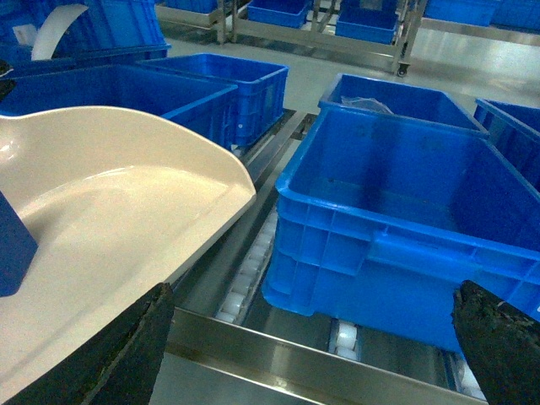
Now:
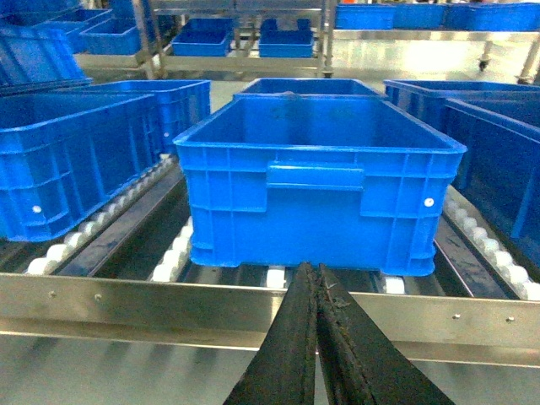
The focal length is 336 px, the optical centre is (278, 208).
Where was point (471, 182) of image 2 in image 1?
out of view
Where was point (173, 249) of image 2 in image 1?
[242, 273]
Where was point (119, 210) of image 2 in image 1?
hidden
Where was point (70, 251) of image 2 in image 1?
hidden
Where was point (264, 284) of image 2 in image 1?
[335, 341]
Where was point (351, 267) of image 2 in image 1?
[428, 343]
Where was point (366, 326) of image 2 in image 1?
on the gripper
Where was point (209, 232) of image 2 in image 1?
[290, 279]
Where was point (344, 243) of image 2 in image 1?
[429, 321]
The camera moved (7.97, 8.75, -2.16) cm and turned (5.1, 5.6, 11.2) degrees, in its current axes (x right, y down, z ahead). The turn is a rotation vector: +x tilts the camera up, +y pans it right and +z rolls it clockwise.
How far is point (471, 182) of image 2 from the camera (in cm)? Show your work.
Same point in image 1: out of view, so can't triangulate
Depth ≈ 63.3 cm
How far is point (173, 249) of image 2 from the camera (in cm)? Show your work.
Same point in image 1: (242, 273)
Lens distortion: small
With the camera's turn undone = (242, 273) rotated by (-5.1, -5.6, -11.2) degrees = (224, 315)
Shift in y = 315 - 249 = 66 px
Pixels from centre = 315 - 208 = 107 px
Depth = (focal length * move down - pixels from centre * move ahead) / shift = (336 * 8.75 - 107 * (-2.16)) / 66 = (2940 - (-231.12)) / 66 = 3171.12 / 66 = 48.0 cm
